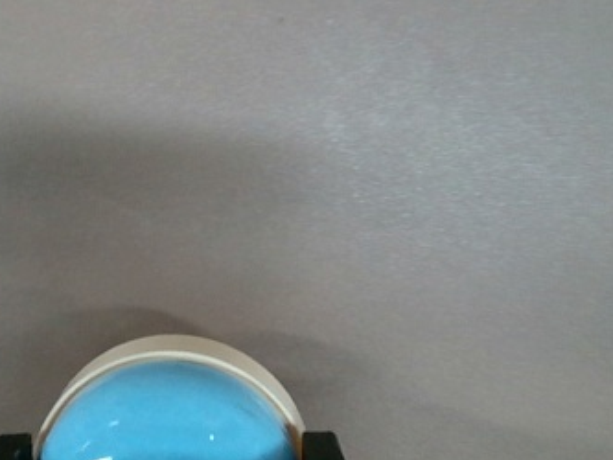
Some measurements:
1. What distance separates the spot at (341,184) from the camera in m? No need to be exact.
about 0.19 m
2. What's the depth to the spot at (264,19) in m? No need to be exact.
about 0.19 m
3. Guess how far the spot at (562,89) is from the lens. I need it in m. No need to be exact.
about 0.20 m
